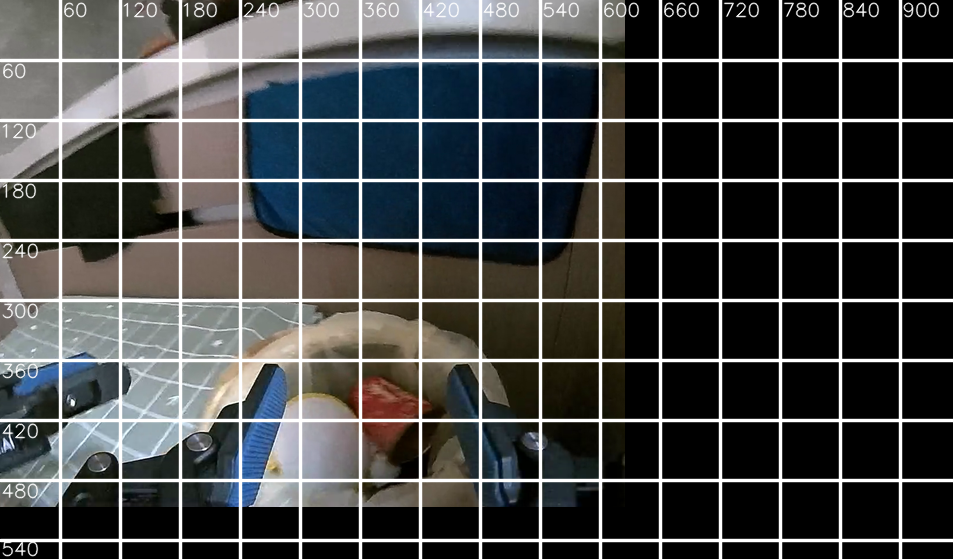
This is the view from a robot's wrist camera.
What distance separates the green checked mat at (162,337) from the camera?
approximately 17.5 inches
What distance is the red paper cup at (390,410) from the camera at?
approximately 12.3 inches
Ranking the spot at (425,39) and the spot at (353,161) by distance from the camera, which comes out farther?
the spot at (353,161)
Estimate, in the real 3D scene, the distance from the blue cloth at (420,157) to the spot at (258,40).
approximately 8.1 inches
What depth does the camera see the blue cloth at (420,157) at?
approximately 13.3 inches
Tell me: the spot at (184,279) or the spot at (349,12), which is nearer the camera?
the spot at (349,12)
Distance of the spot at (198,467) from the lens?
approximately 2.7 inches
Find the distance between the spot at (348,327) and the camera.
approximately 13.9 inches
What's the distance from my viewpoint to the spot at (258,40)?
approximately 12.7 inches
